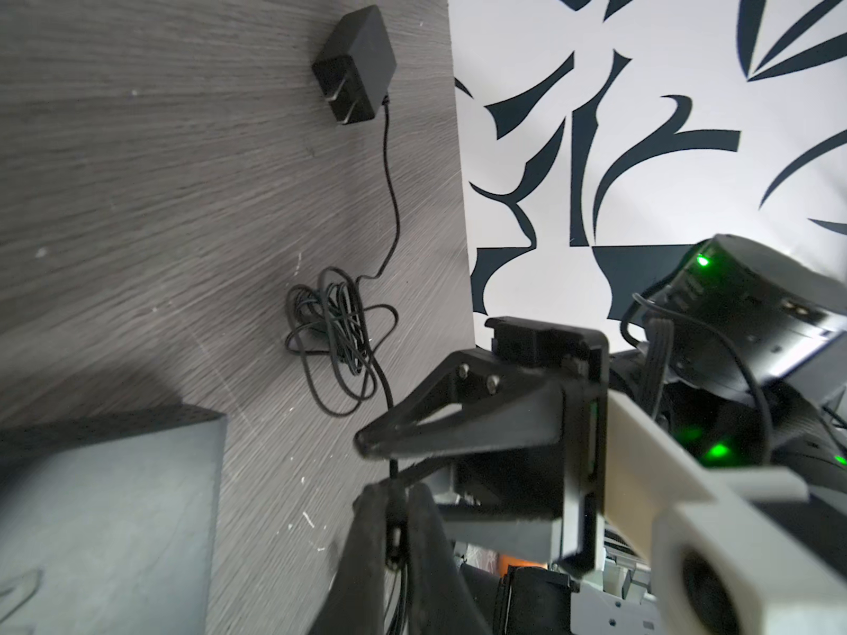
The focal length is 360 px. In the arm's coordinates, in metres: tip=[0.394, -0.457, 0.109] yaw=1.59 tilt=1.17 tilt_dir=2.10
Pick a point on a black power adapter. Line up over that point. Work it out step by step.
Black power adapter: at (353, 67)
Where the gripper would land: (223, 463)
Error right in the picture ≈ 0.075 m
Error up in the picture ≈ 0.168 m
Picture right, in the arm's axes = (cos(yaw), sin(yaw)) = (cos(1.59), sin(1.59)) = (-0.019, 1.000)
Picture up, in the arm's axes = (-sin(yaw), cos(yaw)) = (-1.000, -0.019)
Move = error right × picture right + error up × picture up = 0.075 × (-0.019, 1.000) + 0.168 × (-1.000, -0.019) = (-0.169, 0.072) m
New position = tip + move = (0.394, -0.457) + (-0.169, 0.072) = (0.225, -0.385) m
Distance to move = √((-0.169)² + 0.072²) = 0.184 m
Lined up already (within 0.02 m)? 0.184 ≥ 0.02, so no
